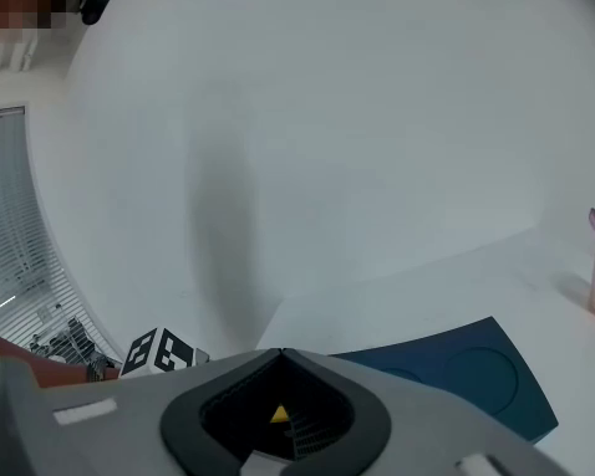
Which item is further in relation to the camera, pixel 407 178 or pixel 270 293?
pixel 270 293

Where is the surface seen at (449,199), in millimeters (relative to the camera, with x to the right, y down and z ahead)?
(344, -97, 367)

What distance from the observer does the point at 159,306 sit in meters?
0.568

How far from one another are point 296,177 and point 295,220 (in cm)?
10.0

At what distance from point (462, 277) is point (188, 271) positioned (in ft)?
2.422

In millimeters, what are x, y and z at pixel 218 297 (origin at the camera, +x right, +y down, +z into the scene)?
(-235, 174, 510)

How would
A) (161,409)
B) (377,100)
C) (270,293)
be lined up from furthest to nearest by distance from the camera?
1. (270,293)
2. (377,100)
3. (161,409)

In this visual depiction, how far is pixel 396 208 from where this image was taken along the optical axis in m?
0.405

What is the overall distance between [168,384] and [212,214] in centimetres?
47.1

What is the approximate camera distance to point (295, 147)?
1.335ft

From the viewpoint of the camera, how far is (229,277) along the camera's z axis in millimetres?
494

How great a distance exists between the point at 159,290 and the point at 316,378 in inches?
27.61

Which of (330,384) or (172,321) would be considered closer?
(330,384)

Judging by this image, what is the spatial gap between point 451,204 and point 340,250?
0.930 ft

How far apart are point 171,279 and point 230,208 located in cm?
32.7

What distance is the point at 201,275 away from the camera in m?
0.508

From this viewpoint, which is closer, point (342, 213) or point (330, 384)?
point (330, 384)

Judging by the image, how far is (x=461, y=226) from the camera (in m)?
0.377

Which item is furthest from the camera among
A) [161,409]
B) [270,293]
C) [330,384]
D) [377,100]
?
[270,293]

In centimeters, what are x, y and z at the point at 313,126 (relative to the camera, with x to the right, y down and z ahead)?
(3.5, -24.4, 38.7)

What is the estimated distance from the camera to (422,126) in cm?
33.8

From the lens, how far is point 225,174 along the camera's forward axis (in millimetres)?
446

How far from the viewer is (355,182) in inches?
16.00
